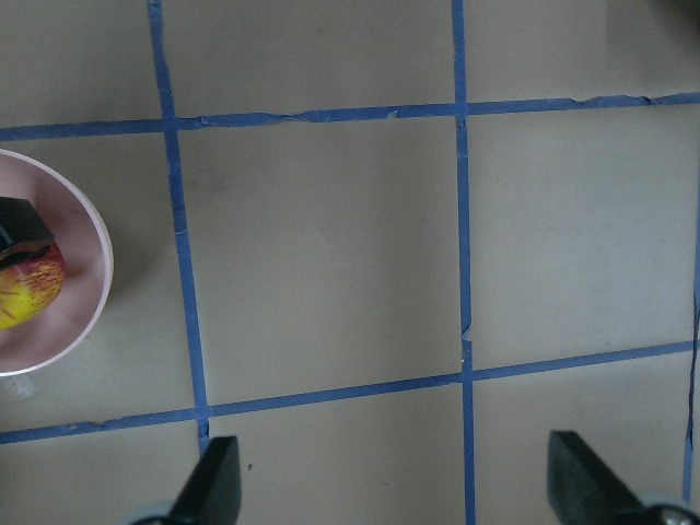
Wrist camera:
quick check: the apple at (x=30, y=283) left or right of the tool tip Left!
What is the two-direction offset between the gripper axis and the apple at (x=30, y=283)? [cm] Move the gripper 22.2 cm to the left and 2.9 cm up.
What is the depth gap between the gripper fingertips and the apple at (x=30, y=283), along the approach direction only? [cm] About 17.2 cm, forward only.
